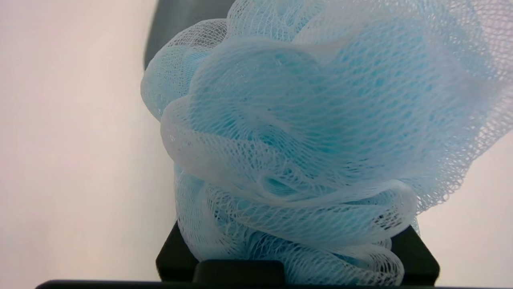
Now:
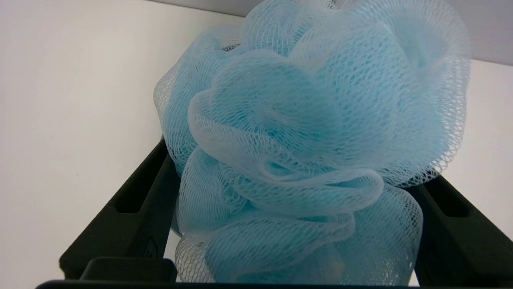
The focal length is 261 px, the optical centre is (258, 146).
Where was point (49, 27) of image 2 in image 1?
out of view
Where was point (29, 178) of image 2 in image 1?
[48, 89]
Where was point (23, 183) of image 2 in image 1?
[44, 93]
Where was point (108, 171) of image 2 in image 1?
[111, 79]
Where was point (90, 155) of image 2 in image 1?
[95, 67]
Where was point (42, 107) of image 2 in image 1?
[51, 31]
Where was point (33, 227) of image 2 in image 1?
[56, 127]
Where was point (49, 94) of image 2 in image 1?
[55, 19]
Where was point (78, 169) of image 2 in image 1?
[86, 79]
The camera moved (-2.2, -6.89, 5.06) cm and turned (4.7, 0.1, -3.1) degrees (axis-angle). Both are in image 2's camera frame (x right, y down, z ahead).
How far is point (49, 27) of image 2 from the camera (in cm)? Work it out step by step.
In image 1: out of view, so can't triangulate
Depth by eye ≈ 21.2 cm
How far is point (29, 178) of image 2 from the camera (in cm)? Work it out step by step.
In image 1: (48, 89)
Lens distortion: small
With the camera's turn undone = (48, 89) rotated by (-4.7, -0.1, 3.1) degrees = (53, 100)
Disparity in y = 100 - 178 = -78 px
Pixels from centre = 100 - 146 = -46 px
Depth = (focal length * move down - pixels from centre * move ahead) / disparity = (261 * (-6.89) - (-46) * 5.06) / (-78) = (-1798.29 - (-232.76)) / (-78) = -1565.53 / (-78) = 20.1 cm
